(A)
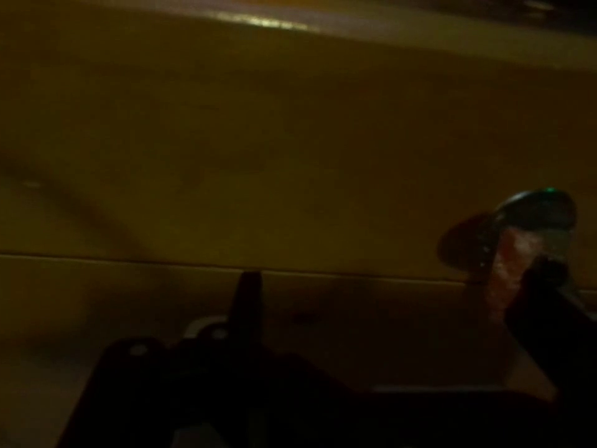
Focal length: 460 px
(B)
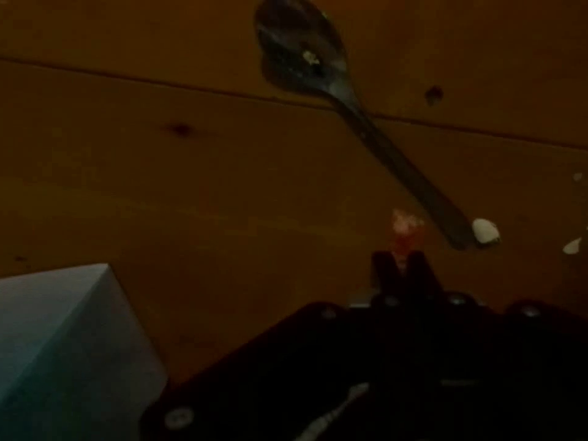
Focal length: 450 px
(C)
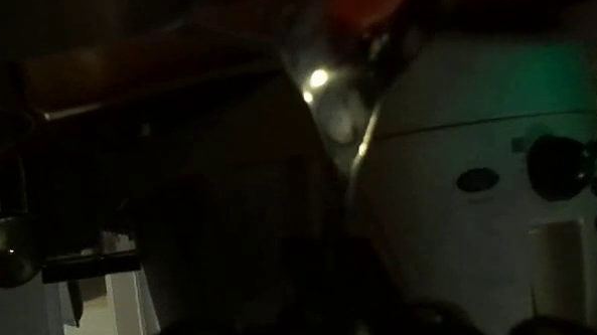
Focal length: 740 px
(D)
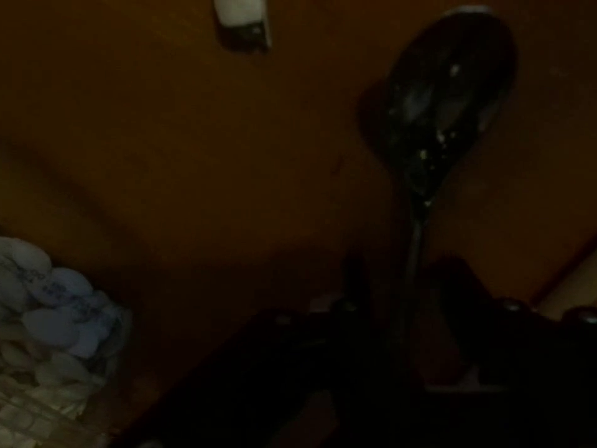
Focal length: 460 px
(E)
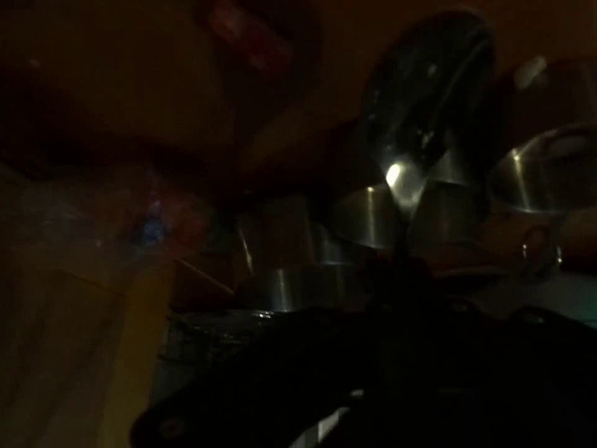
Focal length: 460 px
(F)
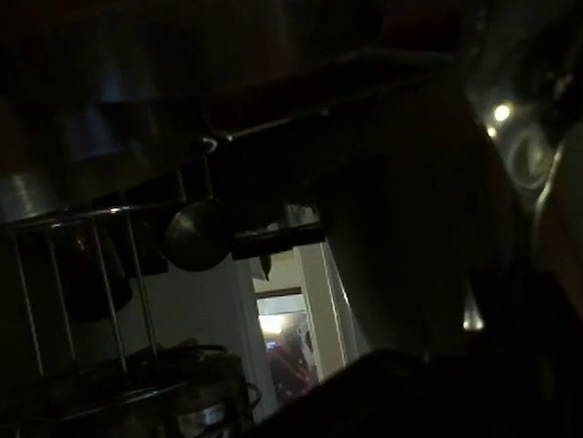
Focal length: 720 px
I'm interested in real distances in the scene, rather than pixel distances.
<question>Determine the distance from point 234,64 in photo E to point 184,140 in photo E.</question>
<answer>2.1 inches</answer>
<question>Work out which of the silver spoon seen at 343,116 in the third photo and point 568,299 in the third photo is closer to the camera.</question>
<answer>the silver spoon seen at 343,116 in the third photo</answer>
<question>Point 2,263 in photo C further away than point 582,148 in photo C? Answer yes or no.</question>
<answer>yes</answer>
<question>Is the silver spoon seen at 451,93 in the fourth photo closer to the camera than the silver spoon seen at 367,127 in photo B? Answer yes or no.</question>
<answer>yes</answer>
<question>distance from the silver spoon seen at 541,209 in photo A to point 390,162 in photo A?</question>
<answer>2.3 inches</answer>
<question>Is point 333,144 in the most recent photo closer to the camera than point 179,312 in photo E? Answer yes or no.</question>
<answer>yes</answer>
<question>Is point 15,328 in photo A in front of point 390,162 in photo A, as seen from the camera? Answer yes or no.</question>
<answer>no</answer>
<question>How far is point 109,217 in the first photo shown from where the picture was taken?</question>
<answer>5.9 inches</answer>
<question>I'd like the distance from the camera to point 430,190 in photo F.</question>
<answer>11.6 inches</answer>
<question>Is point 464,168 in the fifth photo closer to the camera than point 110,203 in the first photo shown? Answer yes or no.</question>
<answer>no</answer>
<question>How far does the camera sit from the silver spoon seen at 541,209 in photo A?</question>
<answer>6.1 inches</answer>
